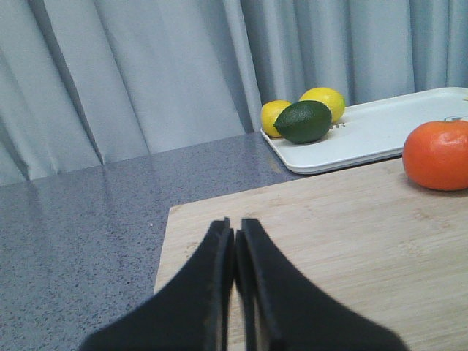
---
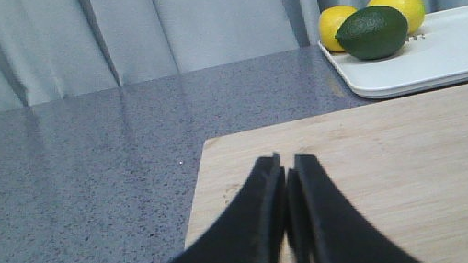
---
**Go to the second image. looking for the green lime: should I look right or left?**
Right.

